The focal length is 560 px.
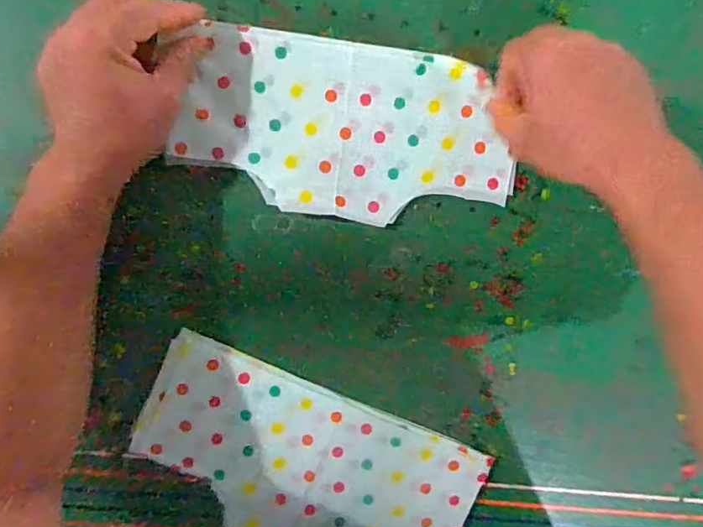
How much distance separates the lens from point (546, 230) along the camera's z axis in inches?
19.10

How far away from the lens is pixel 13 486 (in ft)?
1.213

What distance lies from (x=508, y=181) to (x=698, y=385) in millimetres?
214

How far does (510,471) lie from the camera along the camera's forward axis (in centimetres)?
49.3

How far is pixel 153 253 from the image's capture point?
1.482 ft

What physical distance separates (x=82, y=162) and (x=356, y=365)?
0.258 meters

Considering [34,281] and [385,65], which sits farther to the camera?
[385,65]

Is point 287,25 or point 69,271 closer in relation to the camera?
point 69,271

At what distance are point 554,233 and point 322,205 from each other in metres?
0.204

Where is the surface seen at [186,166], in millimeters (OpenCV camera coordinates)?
(-130, -76, 451)

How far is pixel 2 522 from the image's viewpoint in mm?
359

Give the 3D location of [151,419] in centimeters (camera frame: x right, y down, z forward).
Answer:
(-16.5, 12.9, 46.7)

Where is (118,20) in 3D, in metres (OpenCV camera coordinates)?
(-0.161, -0.167, 0.403)

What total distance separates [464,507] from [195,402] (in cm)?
25.3

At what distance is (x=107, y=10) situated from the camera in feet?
1.323

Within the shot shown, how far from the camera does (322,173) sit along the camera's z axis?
46.3cm

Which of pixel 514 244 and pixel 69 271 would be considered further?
pixel 514 244

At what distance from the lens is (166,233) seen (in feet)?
1.488

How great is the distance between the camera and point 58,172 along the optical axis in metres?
0.394

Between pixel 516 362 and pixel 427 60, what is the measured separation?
0.886ft

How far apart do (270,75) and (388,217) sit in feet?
0.484
